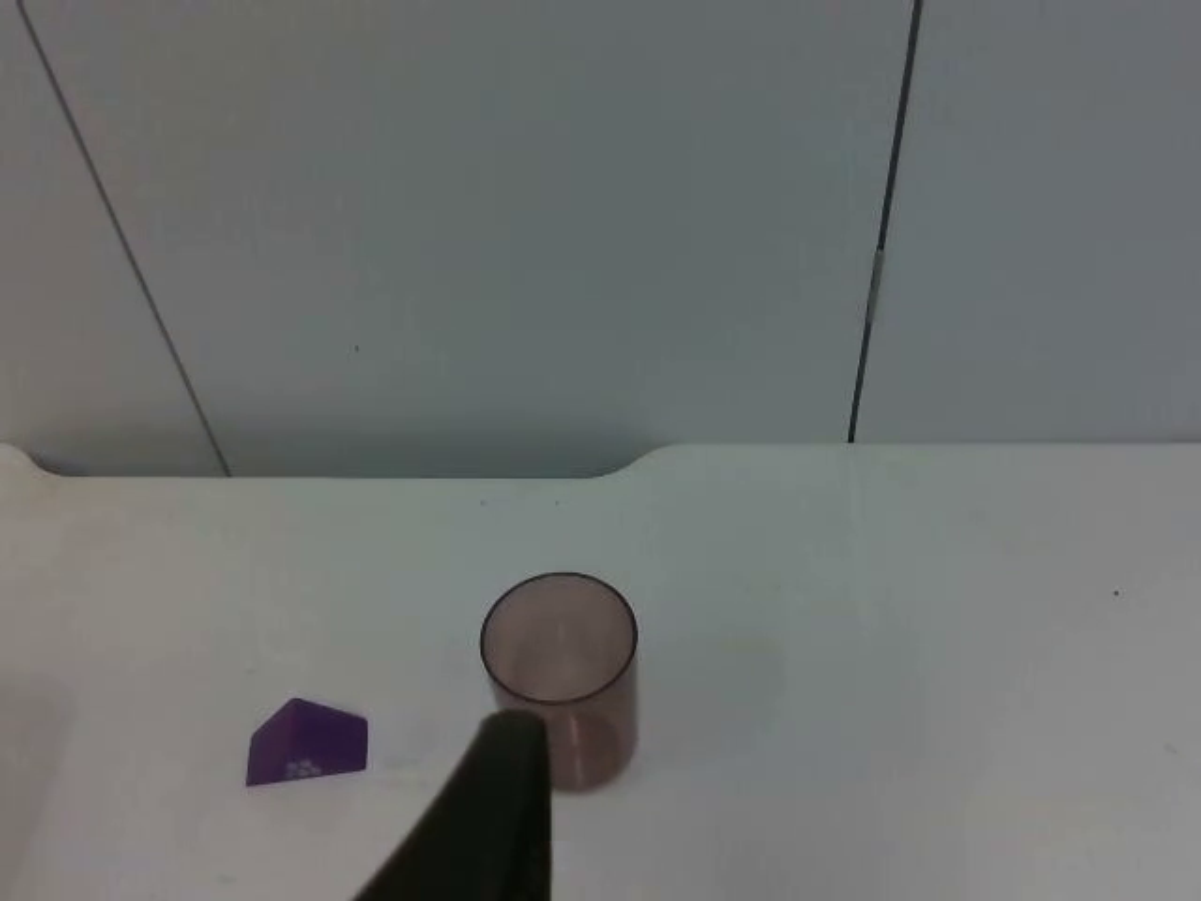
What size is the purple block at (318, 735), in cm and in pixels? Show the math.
True size ≈ 5.8 cm
Endpoints: (250, 745), (365, 729)
Apparent size = √((365 - 250)² + (745 - 729)²) = 116 px
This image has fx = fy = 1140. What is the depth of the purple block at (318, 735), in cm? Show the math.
Depth = focal length · true size / apparent size = 1140 · 5.8 / 116 = 57.0 cm
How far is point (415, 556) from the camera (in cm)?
66.7
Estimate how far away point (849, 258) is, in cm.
59.3
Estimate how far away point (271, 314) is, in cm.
64.7
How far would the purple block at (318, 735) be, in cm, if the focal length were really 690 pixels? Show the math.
Depth = focal length · true size / apparent size = 690 · 5.8 / 116 = 34.5 cm
